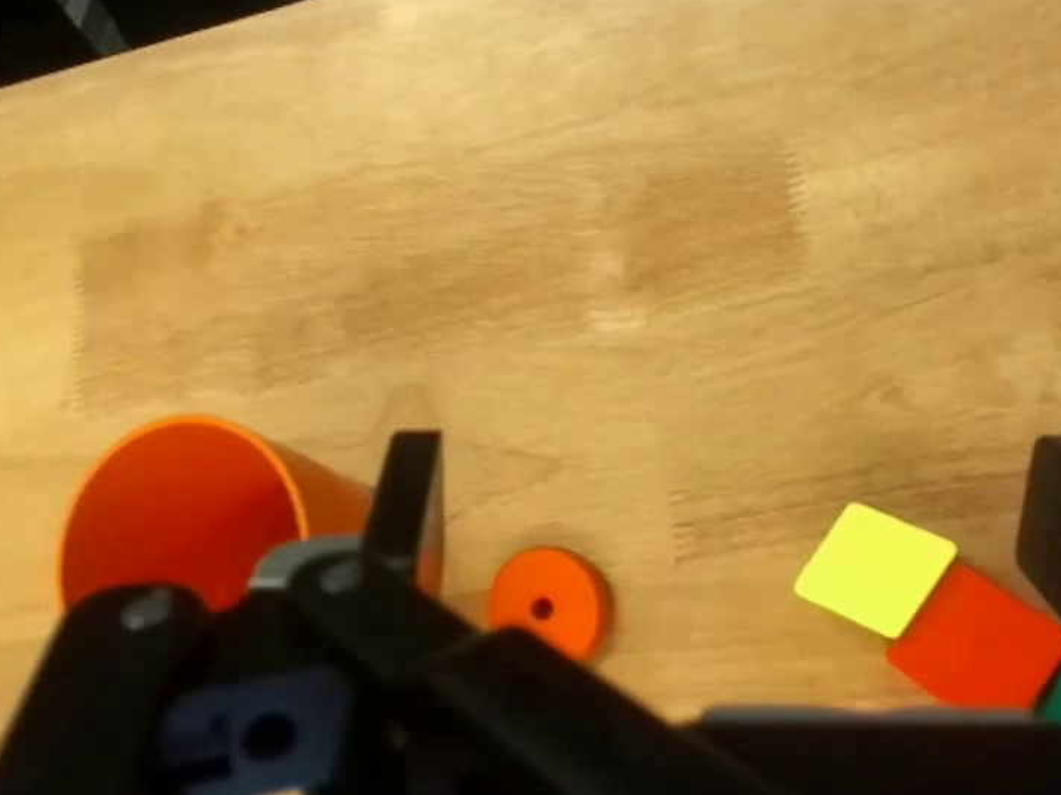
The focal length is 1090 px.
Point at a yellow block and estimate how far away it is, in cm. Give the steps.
Location: (876, 571)
Endpoints: (850, 620), (899, 519)
Apparent size = sqrt((899 - 850)**2 + (620 - 519)**2) = 112 px
True size ~ 2.9 cm
Depth = focal length * true size / apparent size = 1090 * 2.9 / 112 = 28.2 cm
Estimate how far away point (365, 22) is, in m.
0.398
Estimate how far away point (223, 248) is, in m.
0.399
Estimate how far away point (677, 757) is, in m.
0.082
